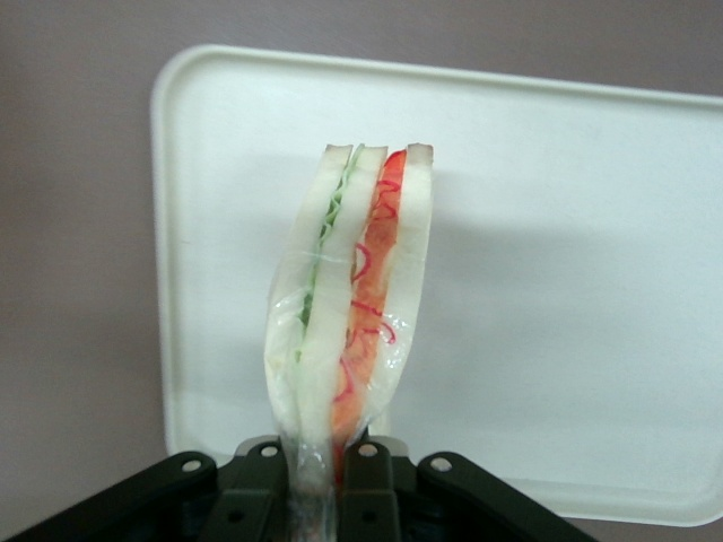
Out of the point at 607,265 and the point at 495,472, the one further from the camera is the point at 495,472.
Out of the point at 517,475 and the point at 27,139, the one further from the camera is the point at 517,475.
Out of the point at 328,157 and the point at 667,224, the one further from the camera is the point at 667,224.
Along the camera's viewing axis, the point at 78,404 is 285 mm out.
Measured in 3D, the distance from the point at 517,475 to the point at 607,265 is 153 mm.
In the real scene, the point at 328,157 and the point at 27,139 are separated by 175 mm, point to point.
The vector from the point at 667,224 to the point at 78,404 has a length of 377 mm.
